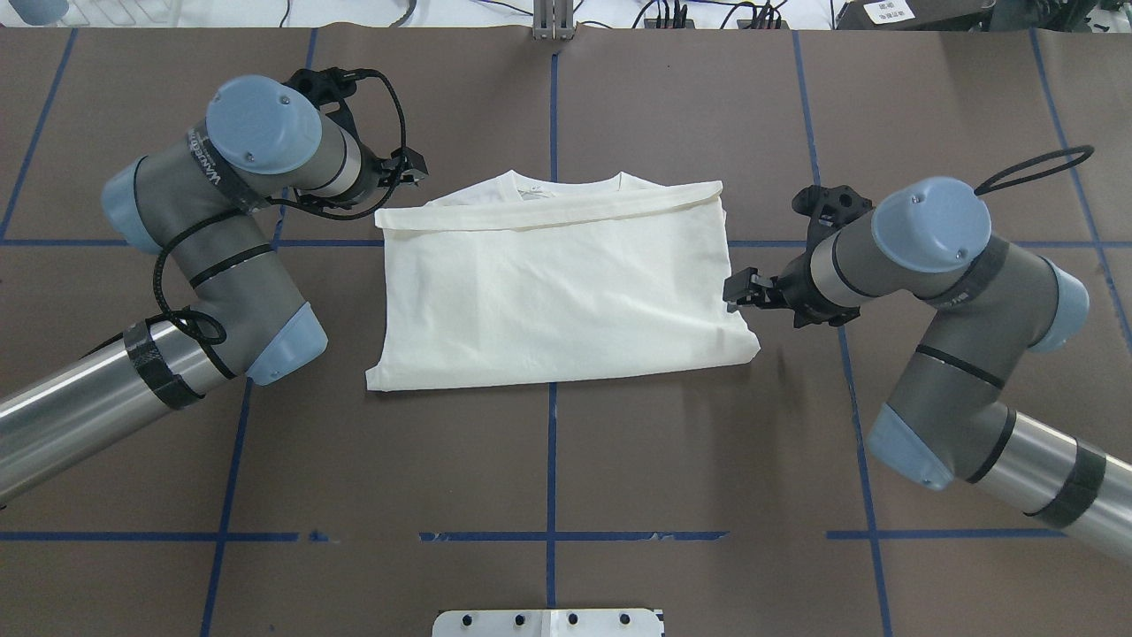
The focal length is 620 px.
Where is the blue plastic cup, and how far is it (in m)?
(34, 12), 1.077 m
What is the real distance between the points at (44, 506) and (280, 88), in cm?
64.3
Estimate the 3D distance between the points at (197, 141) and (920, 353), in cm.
64.7
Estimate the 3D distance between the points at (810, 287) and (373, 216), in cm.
60.3
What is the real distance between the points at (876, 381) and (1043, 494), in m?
0.329
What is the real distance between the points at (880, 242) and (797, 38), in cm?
66.5
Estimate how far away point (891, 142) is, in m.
0.973
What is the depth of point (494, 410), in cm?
81.4
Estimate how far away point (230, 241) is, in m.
0.528
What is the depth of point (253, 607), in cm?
72.4
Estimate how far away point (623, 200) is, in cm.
90.2
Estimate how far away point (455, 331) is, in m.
0.830
